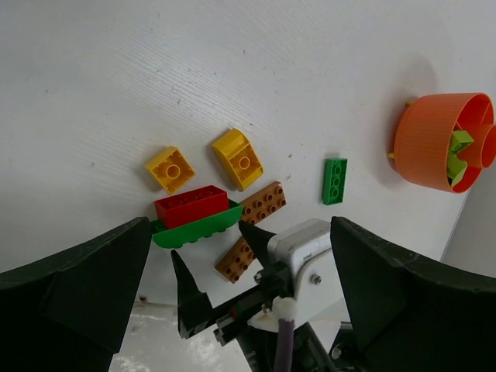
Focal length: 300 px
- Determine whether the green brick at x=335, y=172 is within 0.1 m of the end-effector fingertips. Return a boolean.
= False
